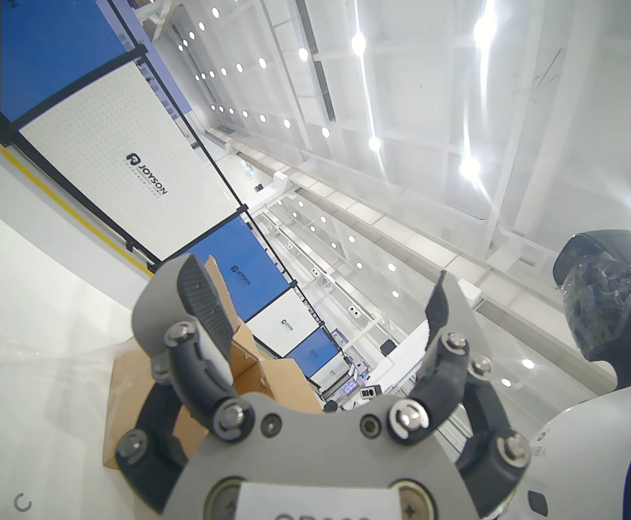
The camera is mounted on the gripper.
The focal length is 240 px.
Question: I'd like the distance from the camera to the spot at (501, 336). Answer in a sentence.
Answer: The spot at (501, 336) lies at roughly 6.50 metres from the camera.

Question: I'd like the distance from the camera to the spot at (492, 122). Answer in a sentence.
Answer: The spot at (492, 122) lies at roughly 4.44 metres from the camera.

Question: I'd like the distance from the camera to the spot at (562, 130). Answer in a sentence.
Answer: The spot at (562, 130) lies at roughly 3.48 metres from the camera.

Question: I'd like the distance from the camera to the spot at (562, 373). Answer in a sentence.
Answer: The spot at (562, 373) lies at roughly 5.37 metres from the camera.

Question: I'd like the distance from the camera to the spot at (425, 18). Answer in a sentence.
Answer: The spot at (425, 18) lies at roughly 3.98 metres from the camera.

